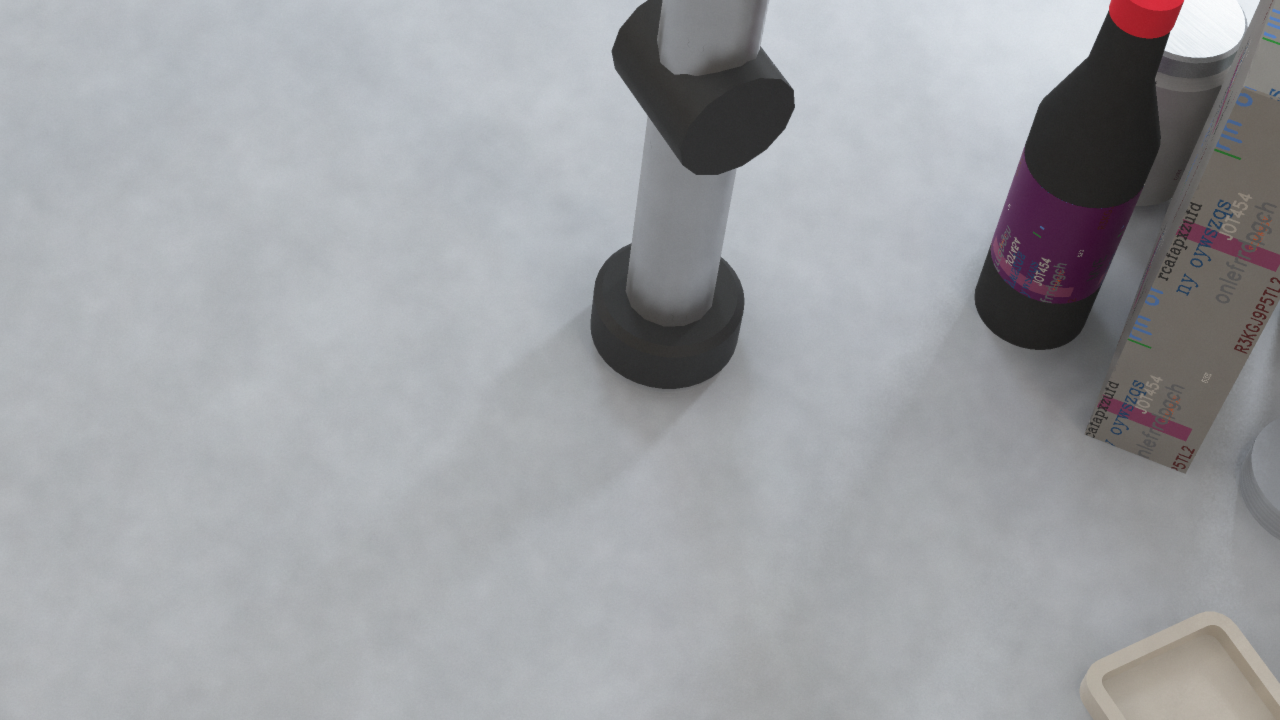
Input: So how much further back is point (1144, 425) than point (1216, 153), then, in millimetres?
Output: 151 mm
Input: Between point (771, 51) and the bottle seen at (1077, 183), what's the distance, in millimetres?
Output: 267 mm
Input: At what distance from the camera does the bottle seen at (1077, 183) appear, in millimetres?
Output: 990 mm
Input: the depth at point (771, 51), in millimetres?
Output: 1204 mm
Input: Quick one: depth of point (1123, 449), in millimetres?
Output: 1061 mm
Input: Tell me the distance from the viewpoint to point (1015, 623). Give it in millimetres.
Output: 999 mm
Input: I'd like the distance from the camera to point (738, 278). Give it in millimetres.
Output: 1066 mm
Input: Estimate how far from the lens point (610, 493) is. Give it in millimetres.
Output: 1022 mm
